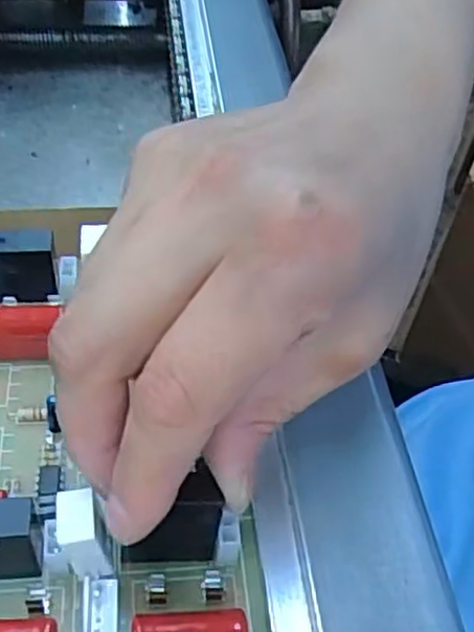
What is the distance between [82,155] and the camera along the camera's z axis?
480 mm

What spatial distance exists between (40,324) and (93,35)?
361 millimetres

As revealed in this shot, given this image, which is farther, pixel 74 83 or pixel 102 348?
pixel 74 83

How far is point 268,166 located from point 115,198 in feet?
1.062

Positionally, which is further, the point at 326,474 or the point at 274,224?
the point at 326,474

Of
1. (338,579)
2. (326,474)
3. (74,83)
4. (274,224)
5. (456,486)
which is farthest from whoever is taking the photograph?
(74,83)

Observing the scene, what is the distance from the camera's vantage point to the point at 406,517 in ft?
0.653

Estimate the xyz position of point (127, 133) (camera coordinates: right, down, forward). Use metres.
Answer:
(-0.077, -0.128, 0.498)

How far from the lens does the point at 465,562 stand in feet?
1.088

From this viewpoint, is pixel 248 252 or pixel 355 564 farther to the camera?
pixel 355 564

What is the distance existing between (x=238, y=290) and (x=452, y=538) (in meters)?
0.251

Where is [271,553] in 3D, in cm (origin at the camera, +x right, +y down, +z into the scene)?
(0.9, 6.5, 20.0)

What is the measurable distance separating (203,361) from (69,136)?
1.279ft

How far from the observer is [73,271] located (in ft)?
0.807

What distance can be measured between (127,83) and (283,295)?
44.8 centimetres

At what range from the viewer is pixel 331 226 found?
14.0 centimetres

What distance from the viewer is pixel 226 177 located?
14.9cm

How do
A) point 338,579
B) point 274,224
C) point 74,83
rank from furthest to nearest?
point 74,83 > point 338,579 > point 274,224

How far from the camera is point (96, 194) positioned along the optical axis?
17.99 inches

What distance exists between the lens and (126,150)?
48.6 cm

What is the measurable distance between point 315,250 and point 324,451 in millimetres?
90

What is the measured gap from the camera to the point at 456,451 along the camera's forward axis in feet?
1.215

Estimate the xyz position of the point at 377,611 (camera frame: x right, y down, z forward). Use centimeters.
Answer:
(3.4, 7.3, 18.1)
